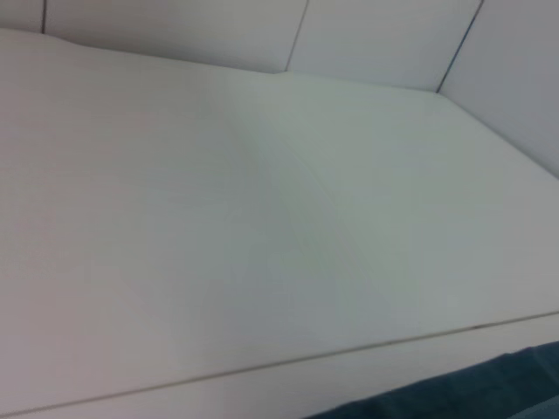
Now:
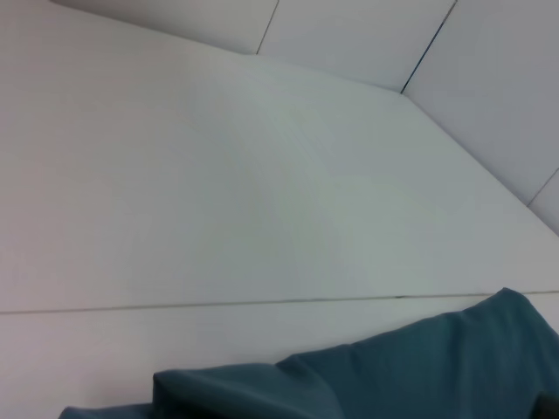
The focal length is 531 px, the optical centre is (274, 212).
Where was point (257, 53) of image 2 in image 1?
[286, 70]
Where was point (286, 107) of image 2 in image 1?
[324, 124]
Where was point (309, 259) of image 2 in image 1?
[374, 295]
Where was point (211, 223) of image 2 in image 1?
[266, 267]
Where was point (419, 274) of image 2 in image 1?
[493, 297]
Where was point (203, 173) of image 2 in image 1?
[249, 210]
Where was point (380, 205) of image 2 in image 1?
[438, 221]
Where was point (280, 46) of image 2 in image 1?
[309, 59]
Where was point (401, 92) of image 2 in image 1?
[437, 92]
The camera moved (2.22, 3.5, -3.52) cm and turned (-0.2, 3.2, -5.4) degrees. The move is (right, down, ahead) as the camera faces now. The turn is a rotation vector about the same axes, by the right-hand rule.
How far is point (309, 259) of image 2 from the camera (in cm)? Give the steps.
In image 1: (374, 295)
Lens distortion: small
With the camera's turn undone = (374, 295) rotated by (0.2, -3.2, 5.4) degrees = (336, 300)
Disparity in y = 300 − 259 = 41 px
Pixels from centre = 300 − 212 = 88 px
Depth = (focal length × move down − pixels from centre × move ahead) / disparity = (531 × 3.5 − 88 × (-3.52)) / 41 = (1858.5 − (-309.76)) / 41 = 2168.26 / 41 = 52.9 cm
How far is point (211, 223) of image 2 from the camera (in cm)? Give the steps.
In image 1: (266, 267)
Lens distortion: small
With the camera's turn undone = (266, 267) rotated by (0.2, -3.2, 5.4) degrees = (231, 263)
Disparity in y = 263 − 223 = 40 px
Pixels from centre = 263 − 212 = 51 px
Depth = (focal length × move down − pixels from centre × move ahead) / disparity = (531 × 3.5 − 51 × (-3.52)) / 40 = (1858.5 − (-179.52)) / 40 = 2038.02 / 40 = 51.0 cm
